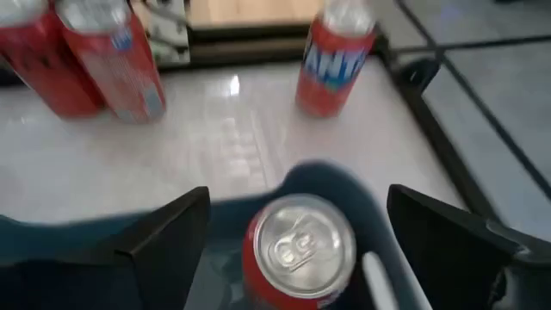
Operator: Report the depth value at point <206, 158>.
Robot: 0.321m
Operator: Tell me: point <448, 13> or the upright red can at <300, 250>, which is nearer the camera?
Robot: the upright red can at <300, 250>
Operator: Along the viewing direction, how far away is point <284, 288>?
Robot: 0.142m
Operator: Camera-to-point <139, 239> range?
Robot: 0.066m
